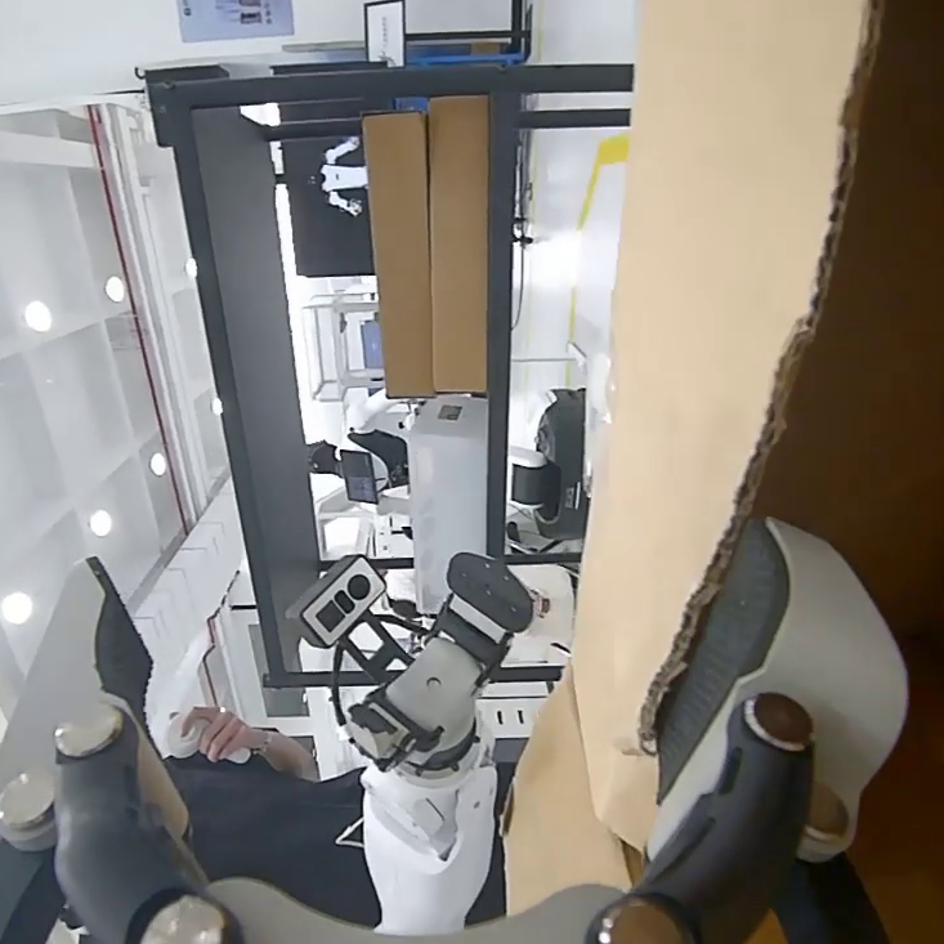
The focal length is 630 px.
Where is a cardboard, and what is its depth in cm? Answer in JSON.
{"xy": [460, 125], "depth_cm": 59.5}
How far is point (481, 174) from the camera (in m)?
0.610
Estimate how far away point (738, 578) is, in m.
0.096
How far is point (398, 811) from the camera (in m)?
0.468
